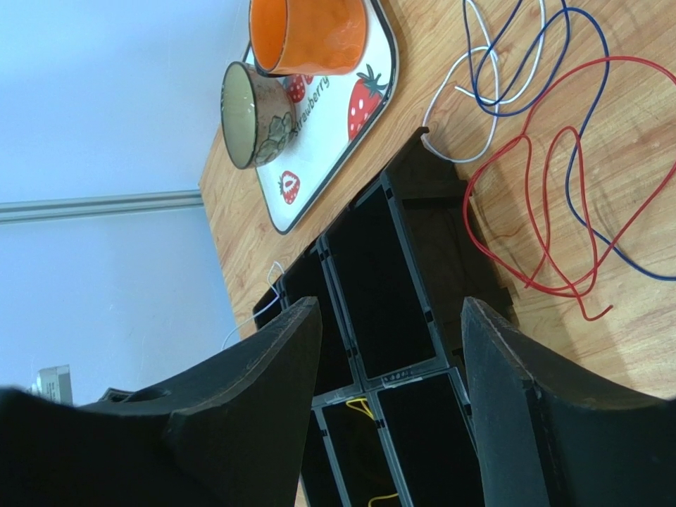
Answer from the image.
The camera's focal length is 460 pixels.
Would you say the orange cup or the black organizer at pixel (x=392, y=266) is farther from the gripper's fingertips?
The orange cup.
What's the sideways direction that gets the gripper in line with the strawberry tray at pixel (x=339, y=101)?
Left.
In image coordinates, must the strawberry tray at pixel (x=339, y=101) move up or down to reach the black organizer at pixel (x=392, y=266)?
Down.
